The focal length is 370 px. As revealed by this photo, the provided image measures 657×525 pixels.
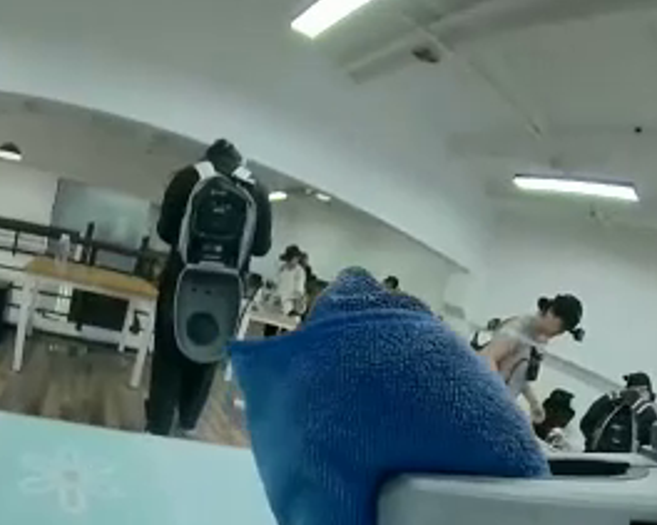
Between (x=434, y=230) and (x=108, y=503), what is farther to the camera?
(x=434, y=230)

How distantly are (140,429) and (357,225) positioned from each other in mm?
4359

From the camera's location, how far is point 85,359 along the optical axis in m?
2.457

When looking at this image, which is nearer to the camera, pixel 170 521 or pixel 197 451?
pixel 170 521

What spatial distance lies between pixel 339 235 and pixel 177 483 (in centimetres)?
518.1

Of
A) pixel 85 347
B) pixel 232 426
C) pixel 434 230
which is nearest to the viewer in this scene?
pixel 232 426

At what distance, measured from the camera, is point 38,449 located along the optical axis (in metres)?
0.358

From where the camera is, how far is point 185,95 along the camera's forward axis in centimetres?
337.9

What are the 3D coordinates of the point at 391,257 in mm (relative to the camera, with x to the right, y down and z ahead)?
(902, -80, 5886)

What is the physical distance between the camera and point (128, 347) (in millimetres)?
3119

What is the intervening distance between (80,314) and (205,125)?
2.129 metres

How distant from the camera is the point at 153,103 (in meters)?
3.220

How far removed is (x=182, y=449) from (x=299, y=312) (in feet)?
11.387

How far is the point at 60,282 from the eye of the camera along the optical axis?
1.962 meters

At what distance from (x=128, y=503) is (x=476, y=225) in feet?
18.954

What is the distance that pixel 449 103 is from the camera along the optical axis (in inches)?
170.38

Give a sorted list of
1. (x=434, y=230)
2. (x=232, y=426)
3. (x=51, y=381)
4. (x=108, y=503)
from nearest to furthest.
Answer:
1. (x=108, y=503)
2. (x=51, y=381)
3. (x=232, y=426)
4. (x=434, y=230)

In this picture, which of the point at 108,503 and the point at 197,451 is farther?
the point at 197,451

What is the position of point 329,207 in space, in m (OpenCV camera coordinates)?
(0.026, -0.727, 5.464)

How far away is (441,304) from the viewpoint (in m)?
5.958

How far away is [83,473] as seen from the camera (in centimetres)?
35.6

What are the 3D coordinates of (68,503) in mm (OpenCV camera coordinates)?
(-281, 265, 291)

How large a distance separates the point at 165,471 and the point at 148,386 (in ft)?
7.506
